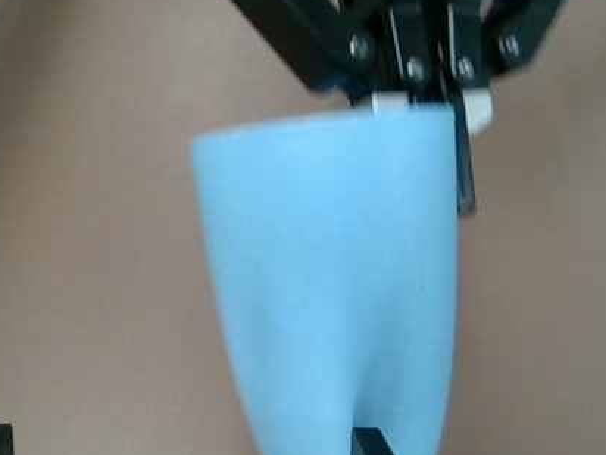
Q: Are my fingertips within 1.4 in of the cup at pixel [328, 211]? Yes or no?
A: no
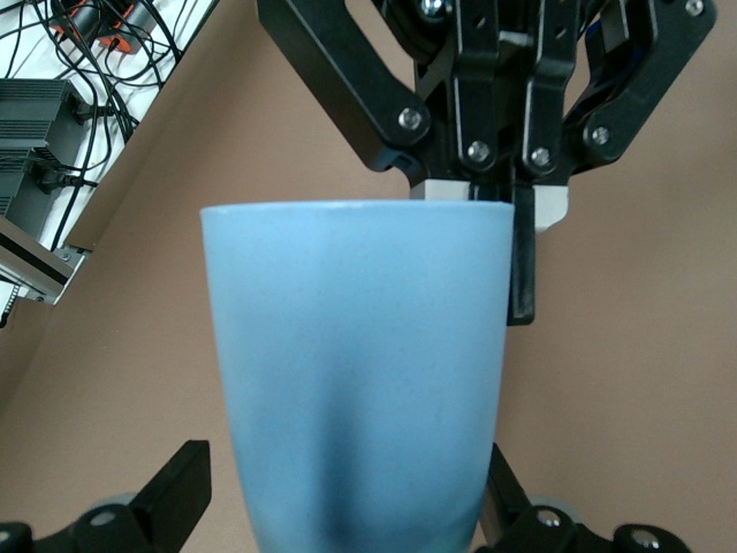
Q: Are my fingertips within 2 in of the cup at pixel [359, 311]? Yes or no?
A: no
